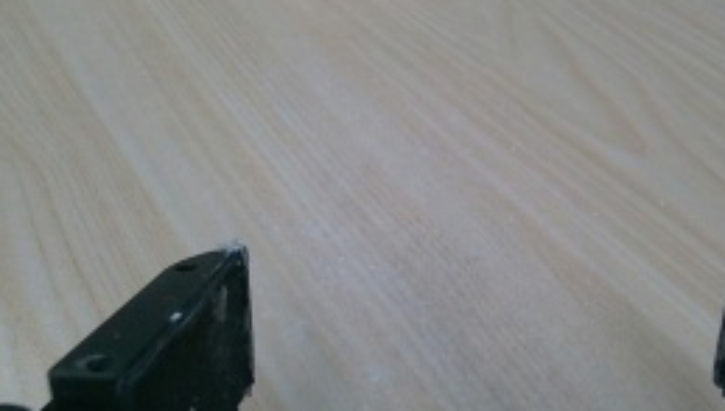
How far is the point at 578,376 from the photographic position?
0.437 feet

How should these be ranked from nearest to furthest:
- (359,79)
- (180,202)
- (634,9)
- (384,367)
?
(384,367) → (180,202) → (359,79) → (634,9)

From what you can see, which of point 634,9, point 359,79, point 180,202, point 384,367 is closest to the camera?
point 384,367

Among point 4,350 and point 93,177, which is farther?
point 93,177

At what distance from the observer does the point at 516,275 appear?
0.492 feet

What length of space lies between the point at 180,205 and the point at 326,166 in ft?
0.129

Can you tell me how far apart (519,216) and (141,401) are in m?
0.118

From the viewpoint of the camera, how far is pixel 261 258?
0.152 m

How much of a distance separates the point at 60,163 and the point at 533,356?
0.132 m

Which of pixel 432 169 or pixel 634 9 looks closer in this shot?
pixel 432 169

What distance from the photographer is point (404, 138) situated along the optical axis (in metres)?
0.179

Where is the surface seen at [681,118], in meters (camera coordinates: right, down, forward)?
(0.103, -0.028, 0.188)

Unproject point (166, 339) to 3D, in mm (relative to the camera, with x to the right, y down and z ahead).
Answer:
(-22, 15, 70)

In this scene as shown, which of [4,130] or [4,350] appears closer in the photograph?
[4,350]

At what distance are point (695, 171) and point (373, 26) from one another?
0.115 m

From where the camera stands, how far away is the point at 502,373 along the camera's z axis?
133mm

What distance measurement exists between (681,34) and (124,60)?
0.630 feet

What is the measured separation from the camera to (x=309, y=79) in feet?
0.635

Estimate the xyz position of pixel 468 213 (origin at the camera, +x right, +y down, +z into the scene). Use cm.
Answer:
(2.9, 0.2, 16.2)

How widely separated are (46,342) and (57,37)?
0.354 feet

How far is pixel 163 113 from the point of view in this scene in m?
0.183

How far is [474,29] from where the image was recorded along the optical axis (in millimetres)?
213

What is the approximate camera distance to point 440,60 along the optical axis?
0.202 meters
